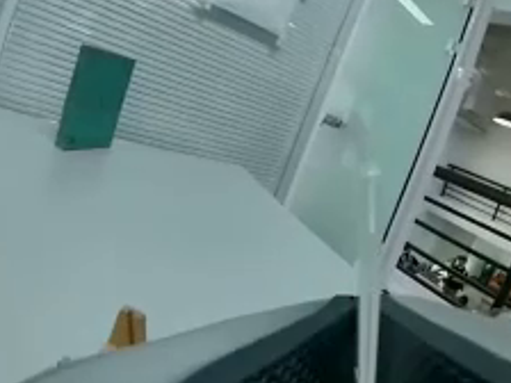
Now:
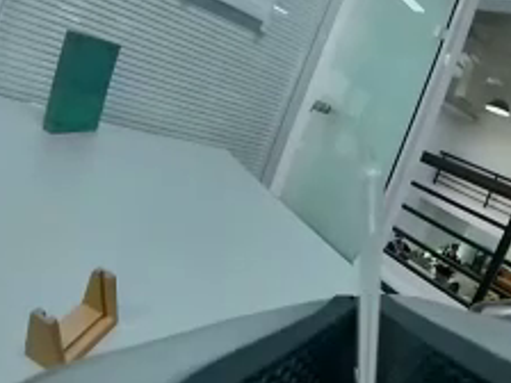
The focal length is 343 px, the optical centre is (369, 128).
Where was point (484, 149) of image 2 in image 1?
[493, 162]
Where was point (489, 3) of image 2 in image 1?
[500, 16]
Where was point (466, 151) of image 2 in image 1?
[475, 164]
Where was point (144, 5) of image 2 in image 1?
[158, 19]
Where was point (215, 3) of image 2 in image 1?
[231, 17]
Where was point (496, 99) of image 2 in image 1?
[504, 111]
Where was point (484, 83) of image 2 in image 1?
[493, 95]
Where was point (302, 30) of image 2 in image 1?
[317, 45]
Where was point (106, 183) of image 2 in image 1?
[122, 204]
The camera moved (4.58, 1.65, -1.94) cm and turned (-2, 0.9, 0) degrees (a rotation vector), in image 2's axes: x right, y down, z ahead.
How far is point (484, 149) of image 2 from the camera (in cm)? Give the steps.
In image 1: (493, 162)
Lens distortion: small
With the camera's turn undone = (493, 162) rotated by (2, -0.9, 0) degrees = (487, 150)
Shift in x = 487 - 484 = 3 px, too small to triangulate
Estimated depth ~ 630.5 cm
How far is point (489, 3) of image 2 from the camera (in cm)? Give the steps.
In image 1: (500, 16)
Lens distortion: too large to triangulate
Estimated depth ~ 228.6 cm
